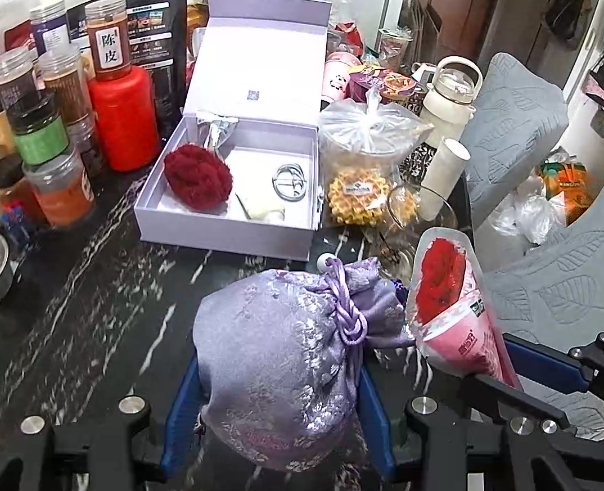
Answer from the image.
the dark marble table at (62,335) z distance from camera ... 12.5 in
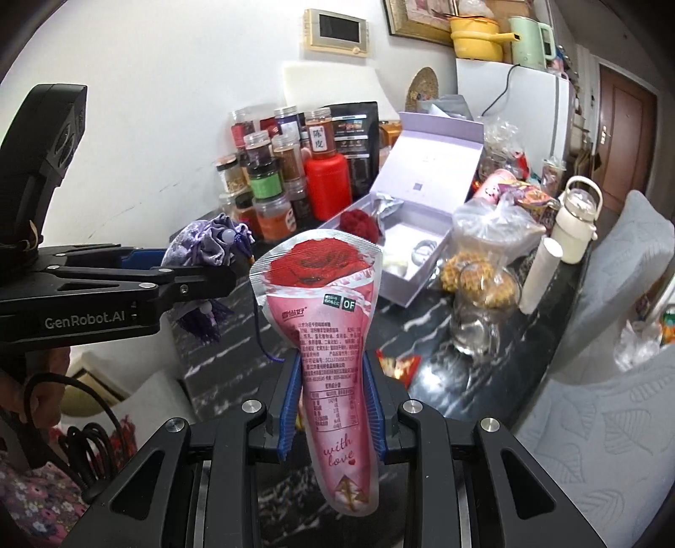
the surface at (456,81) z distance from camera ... 32.9 in
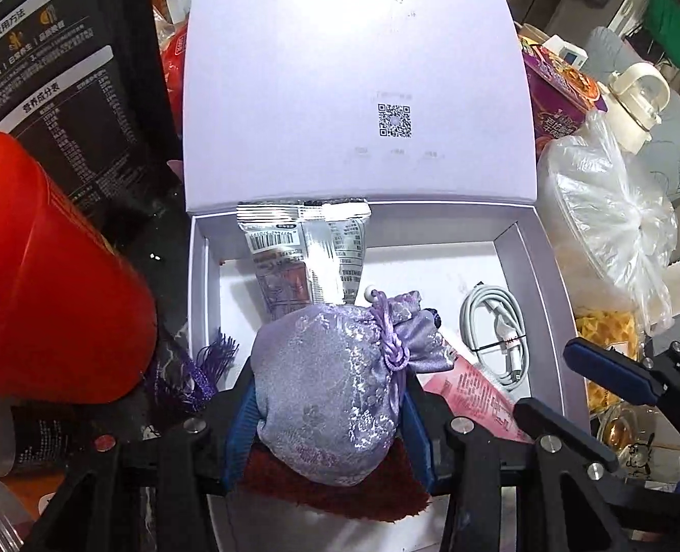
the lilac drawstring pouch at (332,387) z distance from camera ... 3.5 in
